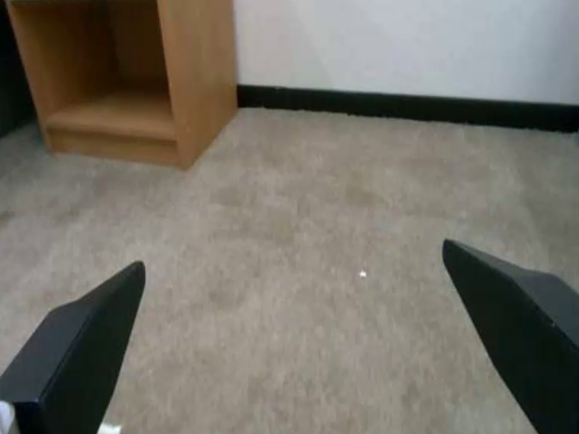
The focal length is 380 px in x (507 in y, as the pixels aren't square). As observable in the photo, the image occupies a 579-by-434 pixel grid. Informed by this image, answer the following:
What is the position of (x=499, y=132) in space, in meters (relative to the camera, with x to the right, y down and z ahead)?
(0.489, -0.149, 0.908)

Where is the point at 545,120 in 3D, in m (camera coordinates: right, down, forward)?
(0.583, -0.165, 0.895)

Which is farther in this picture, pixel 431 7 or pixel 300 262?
pixel 431 7

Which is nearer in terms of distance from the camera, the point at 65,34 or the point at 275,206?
the point at 275,206

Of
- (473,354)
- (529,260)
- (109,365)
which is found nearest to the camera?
(109,365)

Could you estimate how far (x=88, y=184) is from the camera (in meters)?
0.78

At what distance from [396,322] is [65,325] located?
0.47 metres

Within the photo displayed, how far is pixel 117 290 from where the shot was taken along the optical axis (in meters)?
0.10

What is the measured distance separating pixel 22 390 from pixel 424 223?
2.161 feet

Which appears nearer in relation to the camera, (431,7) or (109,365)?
(109,365)

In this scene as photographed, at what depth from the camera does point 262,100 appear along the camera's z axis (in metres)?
1.05

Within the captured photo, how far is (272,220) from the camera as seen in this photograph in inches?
26.76

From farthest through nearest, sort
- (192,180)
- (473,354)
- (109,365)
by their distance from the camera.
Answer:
(192,180)
(473,354)
(109,365)

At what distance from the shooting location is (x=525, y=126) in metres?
0.91

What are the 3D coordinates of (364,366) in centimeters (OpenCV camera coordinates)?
(8.9, 13.5, 45.9)

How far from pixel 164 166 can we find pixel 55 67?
351 millimetres

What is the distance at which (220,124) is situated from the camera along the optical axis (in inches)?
37.73

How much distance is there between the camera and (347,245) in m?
0.63

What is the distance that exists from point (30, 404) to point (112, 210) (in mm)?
707

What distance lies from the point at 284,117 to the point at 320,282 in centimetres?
52.7

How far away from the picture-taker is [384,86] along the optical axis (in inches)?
37.88

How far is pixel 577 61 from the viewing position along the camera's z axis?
841mm

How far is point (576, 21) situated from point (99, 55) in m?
1.14
